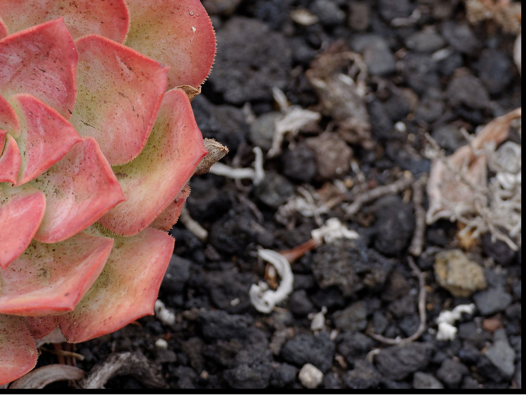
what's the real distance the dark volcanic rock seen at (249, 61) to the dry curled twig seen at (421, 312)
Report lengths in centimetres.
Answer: 9.9 centimeters
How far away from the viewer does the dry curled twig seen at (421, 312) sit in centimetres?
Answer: 26.1 centimeters
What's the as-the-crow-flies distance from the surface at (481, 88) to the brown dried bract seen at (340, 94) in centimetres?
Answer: 5.3 centimeters
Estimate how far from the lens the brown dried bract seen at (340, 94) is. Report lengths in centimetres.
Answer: 28.4 centimeters
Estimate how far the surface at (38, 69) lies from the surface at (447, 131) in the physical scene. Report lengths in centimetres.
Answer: 16.0 centimeters
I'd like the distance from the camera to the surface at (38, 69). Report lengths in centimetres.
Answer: 19.5 centimeters
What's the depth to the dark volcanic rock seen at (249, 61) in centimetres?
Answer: 28.7 centimeters
